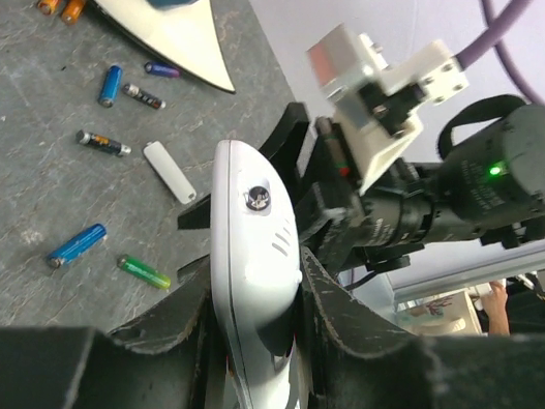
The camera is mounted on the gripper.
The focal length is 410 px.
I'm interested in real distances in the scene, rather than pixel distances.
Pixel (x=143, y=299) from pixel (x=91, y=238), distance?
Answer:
2.4 inches
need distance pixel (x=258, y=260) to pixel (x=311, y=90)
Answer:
29.5 inches
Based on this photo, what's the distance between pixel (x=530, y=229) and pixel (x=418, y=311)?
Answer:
23.3 inches
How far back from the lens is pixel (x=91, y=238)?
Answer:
10.3 inches
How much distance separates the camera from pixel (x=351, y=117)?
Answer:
7.6 inches
